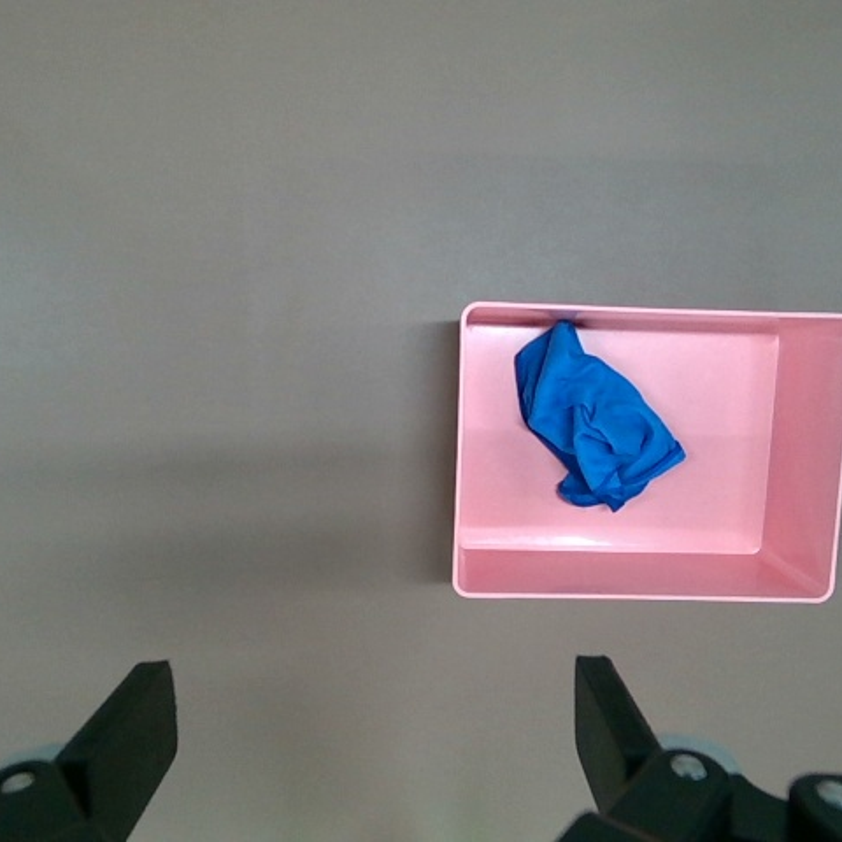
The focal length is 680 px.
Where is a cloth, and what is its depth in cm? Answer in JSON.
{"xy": [595, 421], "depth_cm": 59.6}
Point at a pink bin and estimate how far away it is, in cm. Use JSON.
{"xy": [820, 456], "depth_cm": 58.6}
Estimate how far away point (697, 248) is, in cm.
63.0
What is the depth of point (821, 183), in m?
0.624
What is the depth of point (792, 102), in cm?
61.5
